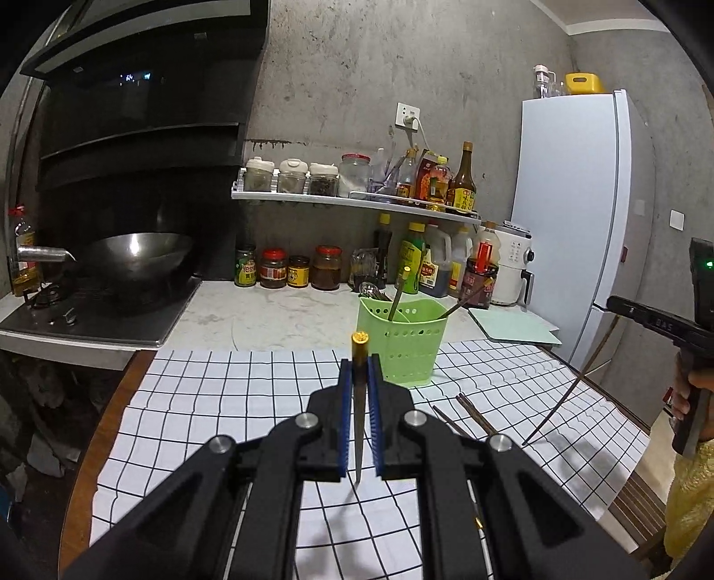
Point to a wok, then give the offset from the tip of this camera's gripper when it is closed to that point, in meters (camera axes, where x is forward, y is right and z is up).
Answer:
(133, 254), offset (0.486, -0.668, 0.173)

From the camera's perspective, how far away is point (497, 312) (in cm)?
82.8

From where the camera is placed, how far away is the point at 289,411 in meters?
0.354

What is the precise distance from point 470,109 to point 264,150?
2.566 feet

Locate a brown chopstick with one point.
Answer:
[359, 428]

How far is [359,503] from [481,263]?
0.761 metres

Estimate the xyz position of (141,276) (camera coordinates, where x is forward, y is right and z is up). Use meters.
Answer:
(0.491, -0.495, 0.055)

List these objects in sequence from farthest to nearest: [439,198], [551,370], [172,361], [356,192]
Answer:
[439,198]
[356,192]
[551,370]
[172,361]

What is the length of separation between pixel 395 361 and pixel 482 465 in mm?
363

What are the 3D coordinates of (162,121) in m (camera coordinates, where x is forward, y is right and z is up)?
(0.518, -0.566, 0.523)

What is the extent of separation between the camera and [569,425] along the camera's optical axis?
0.343 metres

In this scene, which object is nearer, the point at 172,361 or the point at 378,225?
the point at 172,361

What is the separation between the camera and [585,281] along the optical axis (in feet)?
2.288

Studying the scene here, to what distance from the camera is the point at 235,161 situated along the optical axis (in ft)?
2.156

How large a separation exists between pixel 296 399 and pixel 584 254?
97.8 centimetres

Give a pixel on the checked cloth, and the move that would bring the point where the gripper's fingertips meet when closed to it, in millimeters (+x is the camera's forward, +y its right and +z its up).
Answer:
(214,401), offset (209, -204, -111)

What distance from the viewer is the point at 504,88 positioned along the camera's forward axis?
0.791 m

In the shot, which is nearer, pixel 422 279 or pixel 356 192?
pixel 356 192

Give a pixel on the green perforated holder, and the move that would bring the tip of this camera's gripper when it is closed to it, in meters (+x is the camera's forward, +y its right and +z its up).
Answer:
(408, 352), offset (0.291, 0.083, -0.046)

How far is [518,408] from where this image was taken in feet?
1.306

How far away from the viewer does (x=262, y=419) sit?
33.0 centimetres
